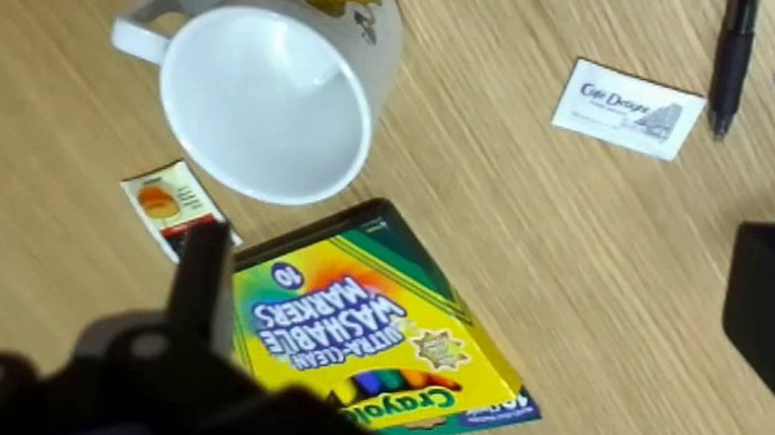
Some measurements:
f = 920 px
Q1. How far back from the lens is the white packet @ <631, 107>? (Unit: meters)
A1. The white packet @ <631, 107> sits 0.412 m from the camera.

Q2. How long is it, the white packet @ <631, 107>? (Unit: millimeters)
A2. The real-world length of the white packet @ <631, 107> comes to approximately 58 mm.

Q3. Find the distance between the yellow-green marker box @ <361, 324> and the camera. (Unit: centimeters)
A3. In camera coordinates, the yellow-green marker box @ <361, 324> has a depth of 53.5 cm.

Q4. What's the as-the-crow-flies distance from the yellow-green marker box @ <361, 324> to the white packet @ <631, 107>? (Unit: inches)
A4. A straight line from the yellow-green marker box @ <361, 324> to the white packet @ <631, 107> would be 8.1 in long.

